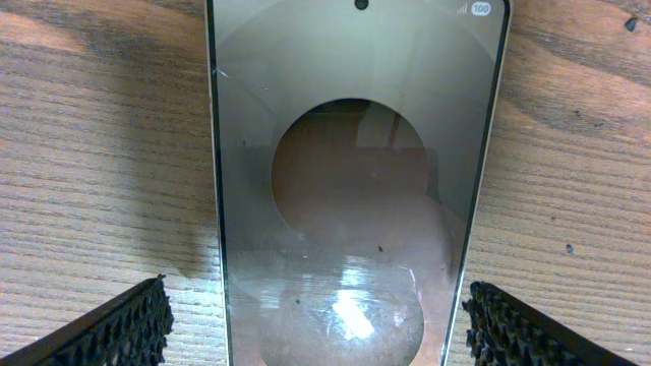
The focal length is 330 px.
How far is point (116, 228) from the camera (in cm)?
10.4
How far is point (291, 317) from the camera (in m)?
0.108
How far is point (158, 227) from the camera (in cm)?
10.5
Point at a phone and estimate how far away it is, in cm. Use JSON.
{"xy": [356, 80], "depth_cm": 8.6}
